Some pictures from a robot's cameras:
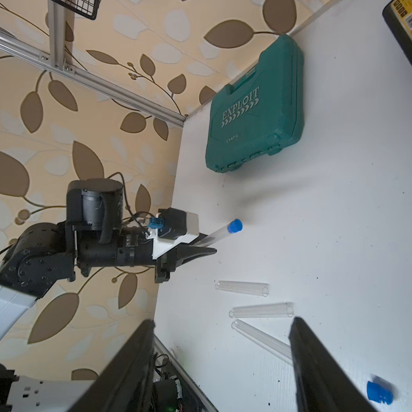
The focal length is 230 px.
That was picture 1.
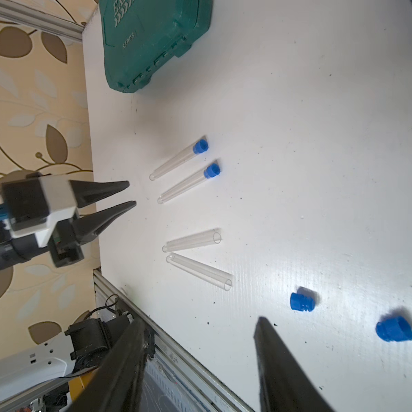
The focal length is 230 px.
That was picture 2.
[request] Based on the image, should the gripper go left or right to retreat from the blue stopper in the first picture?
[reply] left
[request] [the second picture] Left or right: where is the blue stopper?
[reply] right
